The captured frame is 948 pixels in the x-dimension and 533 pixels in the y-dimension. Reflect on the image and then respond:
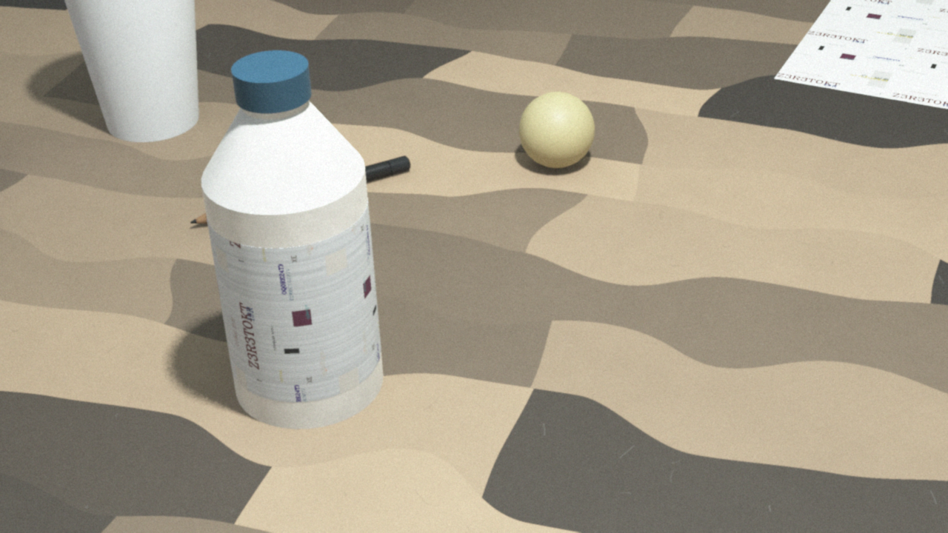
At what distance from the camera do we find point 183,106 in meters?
0.81

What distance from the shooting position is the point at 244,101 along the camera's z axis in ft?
1.70

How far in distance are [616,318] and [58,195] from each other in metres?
0.33

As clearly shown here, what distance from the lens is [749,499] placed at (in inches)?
21.07

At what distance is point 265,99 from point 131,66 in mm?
292

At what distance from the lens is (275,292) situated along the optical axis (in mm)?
541

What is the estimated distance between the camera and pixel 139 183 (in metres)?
0.77

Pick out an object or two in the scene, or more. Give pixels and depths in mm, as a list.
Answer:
- ball (556, 129): 738 mm

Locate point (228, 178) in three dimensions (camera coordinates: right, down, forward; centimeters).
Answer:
(-9.7, -3.5, 52.7)

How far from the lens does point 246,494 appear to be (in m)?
0.55

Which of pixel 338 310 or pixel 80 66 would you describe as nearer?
pixel 338 310

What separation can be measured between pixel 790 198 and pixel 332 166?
0.994 ft

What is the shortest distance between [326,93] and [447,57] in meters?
0.09

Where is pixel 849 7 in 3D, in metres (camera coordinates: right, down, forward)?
(0.265, -0.183, 0.945)

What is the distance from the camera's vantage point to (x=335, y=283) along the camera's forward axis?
547mm

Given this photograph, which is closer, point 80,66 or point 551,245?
point 551,245

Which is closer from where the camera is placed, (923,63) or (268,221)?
(268,221)

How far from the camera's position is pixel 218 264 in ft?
1.81
